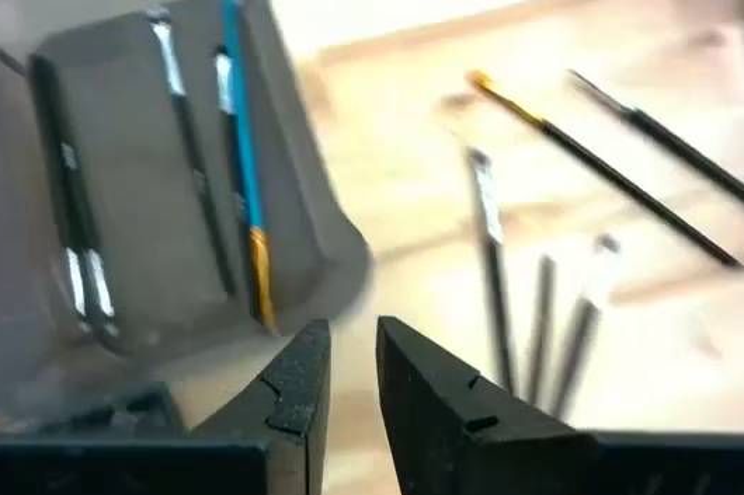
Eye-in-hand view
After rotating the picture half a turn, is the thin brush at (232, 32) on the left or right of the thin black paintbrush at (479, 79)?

Right.

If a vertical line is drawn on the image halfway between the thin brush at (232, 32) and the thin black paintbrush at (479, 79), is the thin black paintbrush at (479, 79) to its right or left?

Right.

